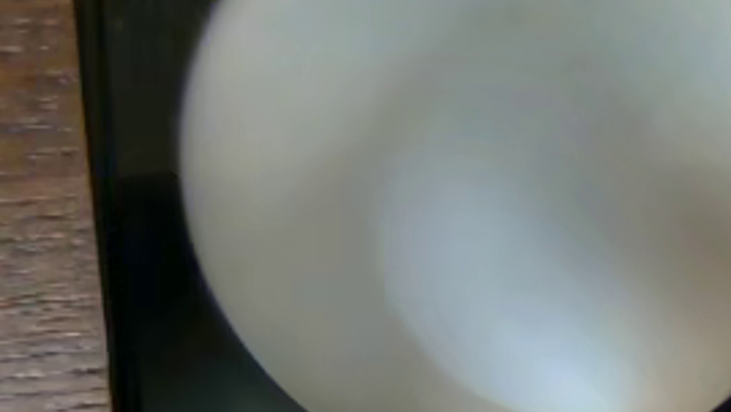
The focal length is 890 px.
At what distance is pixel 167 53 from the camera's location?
0.082 metres

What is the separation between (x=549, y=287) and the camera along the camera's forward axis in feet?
0.266

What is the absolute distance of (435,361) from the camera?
0.279 feet

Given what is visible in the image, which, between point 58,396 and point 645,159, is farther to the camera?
point 58,396

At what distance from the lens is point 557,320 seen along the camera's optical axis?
82mm

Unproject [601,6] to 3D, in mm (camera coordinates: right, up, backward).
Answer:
(20, 17, -74)

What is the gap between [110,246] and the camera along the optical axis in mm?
91

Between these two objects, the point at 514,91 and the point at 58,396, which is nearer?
the point at 514,91

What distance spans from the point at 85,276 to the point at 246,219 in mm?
20

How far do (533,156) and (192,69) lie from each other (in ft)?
0.099

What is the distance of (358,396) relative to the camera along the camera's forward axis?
8.8cm

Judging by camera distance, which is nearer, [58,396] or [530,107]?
[530,107]

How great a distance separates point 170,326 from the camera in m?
0.090

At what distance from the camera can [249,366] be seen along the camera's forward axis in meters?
0.090

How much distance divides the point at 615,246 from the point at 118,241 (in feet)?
0.153

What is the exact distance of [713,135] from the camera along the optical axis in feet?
0.247

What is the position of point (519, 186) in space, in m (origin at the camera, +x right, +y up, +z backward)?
(0.014, 0.002, -0.079)

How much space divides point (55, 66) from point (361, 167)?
29 millimetres

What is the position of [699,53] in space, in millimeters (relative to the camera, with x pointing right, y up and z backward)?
(29, 13, -74)

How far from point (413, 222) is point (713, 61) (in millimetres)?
30
